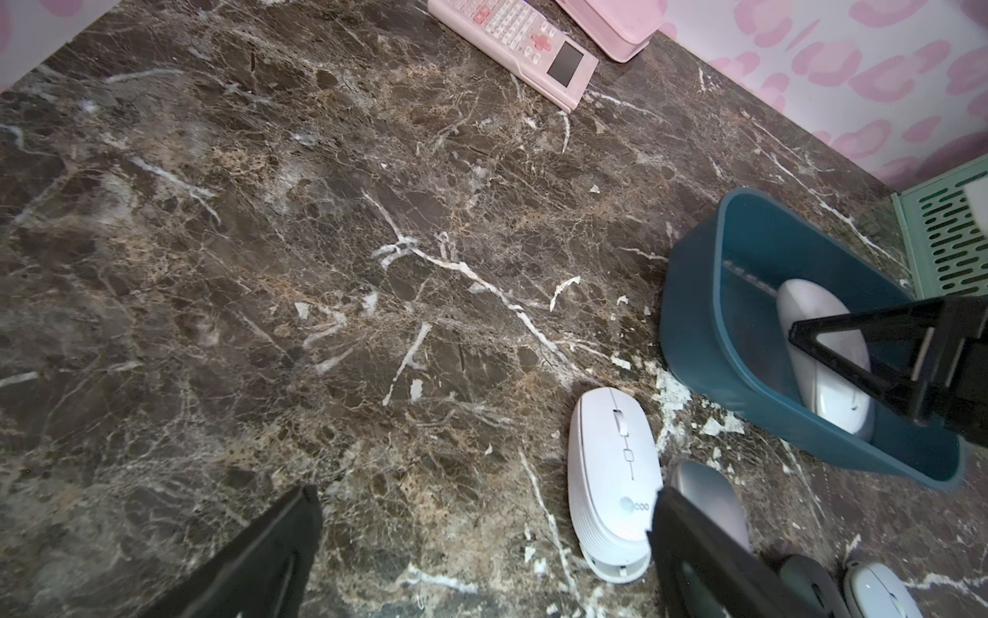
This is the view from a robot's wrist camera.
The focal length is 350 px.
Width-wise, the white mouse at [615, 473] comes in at 5.9 centimeters.
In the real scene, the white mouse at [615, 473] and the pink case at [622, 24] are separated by 41.4 centimeters, point to point.
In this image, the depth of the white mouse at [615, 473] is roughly 21.0 centimeters.
